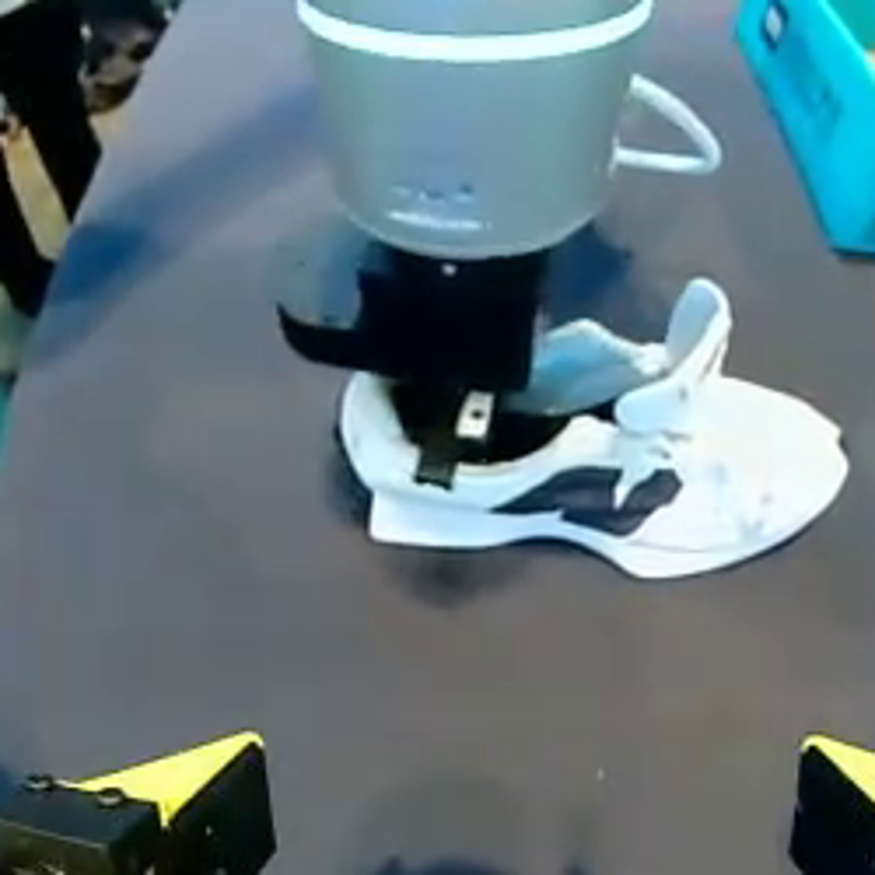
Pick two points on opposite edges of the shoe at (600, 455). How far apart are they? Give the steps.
True size ≈ 25.9 cm
Opposite edges: (367, 520), (795, 401)
Size in the image = √((795 - 367)² + (520 - 401)²) = 444 px
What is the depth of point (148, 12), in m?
1.76
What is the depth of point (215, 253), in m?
0.51
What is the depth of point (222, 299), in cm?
48.7
